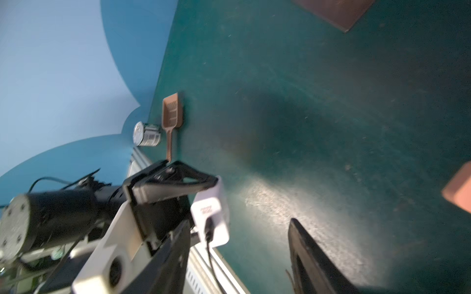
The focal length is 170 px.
Operator: How far do I shift left or right to line up with the charger? No need to be exact.
Robot: 1 inch left, more or less.
Operator: How far forward along the tool axis does the charger sit relative to the gripper's fingertips? No need to be exact.
Robot: About 2 inches.
